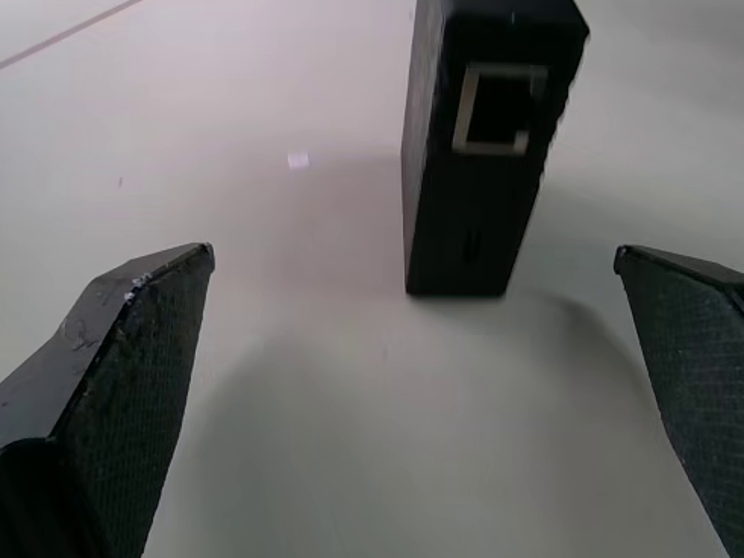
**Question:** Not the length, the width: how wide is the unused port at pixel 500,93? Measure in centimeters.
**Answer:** 1.1 cm, roughly.

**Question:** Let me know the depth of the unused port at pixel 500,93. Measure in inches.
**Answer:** About 3.3 in from the camera.

